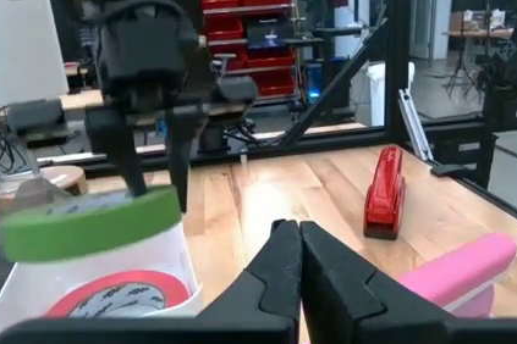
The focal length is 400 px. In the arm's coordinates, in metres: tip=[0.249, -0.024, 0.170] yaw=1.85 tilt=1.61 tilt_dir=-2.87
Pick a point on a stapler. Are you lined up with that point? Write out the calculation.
Stapler: pixel (385, 198)
Where the gripper would land, going straight down: below the picture
Error right in the picture ≈ 0.122 m
Error up in the picture ≈ 0.334 m
Picture right, in the arm's axes = (cos(yaw), sin(yaw)) = (cos(1.85), sin(1.85)) = (-0.276, 0.961)
Picture up, in the arm's axes = (-sin(yaw), cos(yaw)) = (-0.961, -0.276)
Move = error right × picture right + error up × picture up = 0.122 × (-0.276, 0.961) + 0.334 × (-0.961, -0.276) = (-0.355, 0.025) m
Target = tip + move = (0.249, -0.024) + (-0.355, 0.025) = (-0.106, 0.001) m
Length of the move = √((-0.355)² + 0.025²) = 0.356 m
Lined up (within 0.02 m)? 0.356 ≥ 0.02, so no
